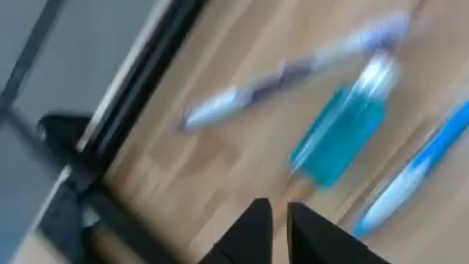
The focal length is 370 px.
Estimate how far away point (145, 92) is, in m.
0.310
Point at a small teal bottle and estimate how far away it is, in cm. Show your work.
Pixel: (349, 119)
Opposite edges: (308, 177), (393, 58)
Size in the image = sqrt((393 - 308)^2 + (177 - 58)^2) = 146 px
Physical size ≈ 9.7 cm
Depth = focal length * physical size / size in the image = 370 * 9.7 / 146 = 24.6 cm
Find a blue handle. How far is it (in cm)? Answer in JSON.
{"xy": [433, 151], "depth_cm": 23.3}
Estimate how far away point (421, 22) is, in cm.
23.8
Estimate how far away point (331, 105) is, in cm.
25.1
